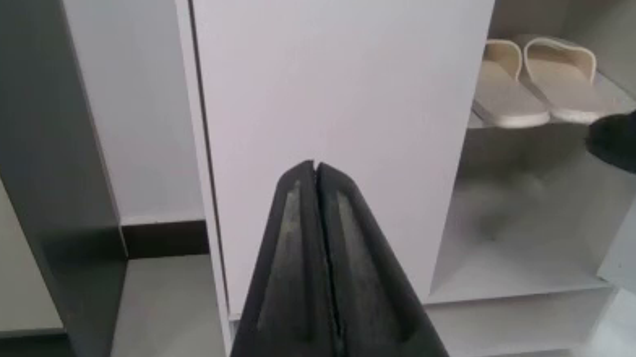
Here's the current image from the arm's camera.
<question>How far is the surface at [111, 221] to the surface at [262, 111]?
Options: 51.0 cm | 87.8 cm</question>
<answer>51.0 cm</answer>
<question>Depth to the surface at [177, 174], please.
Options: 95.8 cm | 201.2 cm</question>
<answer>95.8 cm</answer>
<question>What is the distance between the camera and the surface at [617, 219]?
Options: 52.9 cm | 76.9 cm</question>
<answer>76.9 cm</answer>
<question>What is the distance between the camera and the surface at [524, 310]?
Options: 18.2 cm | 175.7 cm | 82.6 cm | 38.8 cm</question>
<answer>82.6 cm</answer>
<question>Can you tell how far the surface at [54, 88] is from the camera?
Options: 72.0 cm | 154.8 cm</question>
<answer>72.0 cm</answer>
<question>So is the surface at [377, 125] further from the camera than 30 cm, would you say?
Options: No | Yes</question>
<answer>Yes</answer>
